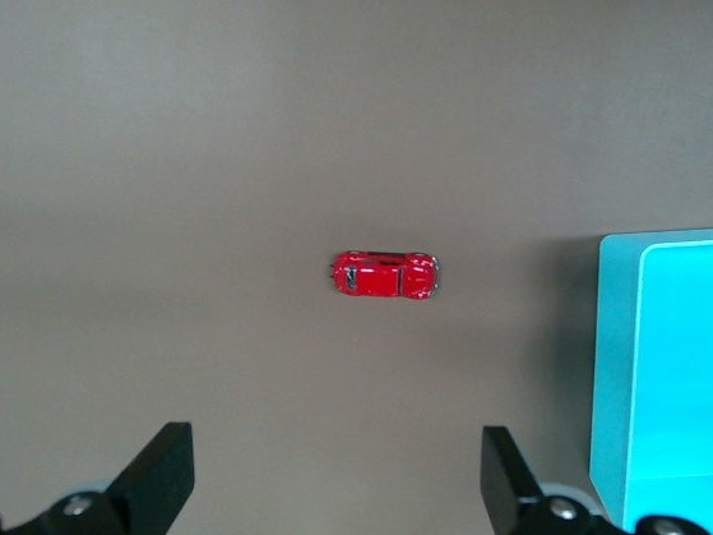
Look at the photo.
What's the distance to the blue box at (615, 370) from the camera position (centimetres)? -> The depth of the blue box at (615, 370) is 50.0 centimeters.
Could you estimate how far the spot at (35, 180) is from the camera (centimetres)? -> In this image, the depth of the spot at (35, 180) is roughly 52.3 centimeters.
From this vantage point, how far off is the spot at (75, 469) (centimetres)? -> The spot at (75, 469) is at a depth of 60.4 centimeters.
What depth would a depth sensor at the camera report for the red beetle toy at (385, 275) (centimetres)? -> The range from the camera to the red beetle toy at (385, 275) is 50.3 centimeters.
